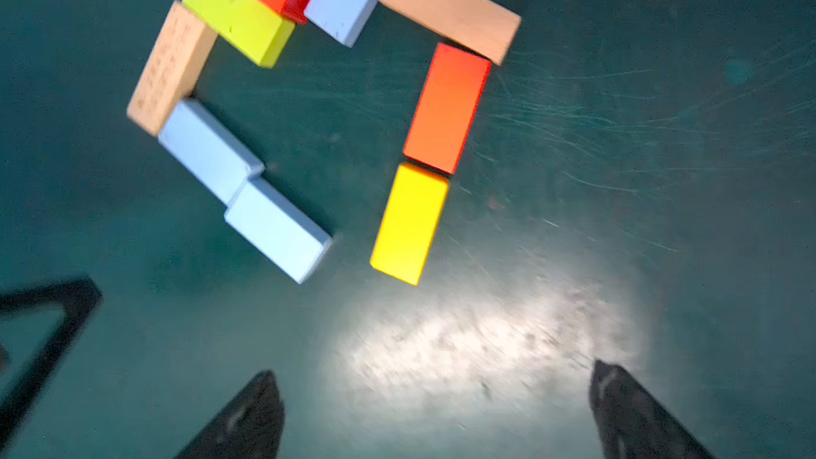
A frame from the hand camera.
### If the image were mirrored left-to-right, which side would the light blue block at 342,4 be on relative to the tan block at 183,43, left or right?
A) right
B) left
B)

### Suppose the tan block at 183,43 stays put and the light blue block at 342,4 is blown away from it. Would the light blue block at 342,4 drift to the right in the photo?
A) no
B) yes
B)

### If someone viewed this photo upside down, would the tan block at 183,43 look higher than the yellow block at 417,197 to them?
A) no
B) yes
A)

### Suppose the image is mirrored top-to-bottom; is the yellow block at 417,197 then positioned lower in it than the light blue block at 342,4?
A) yes
B) no
B)

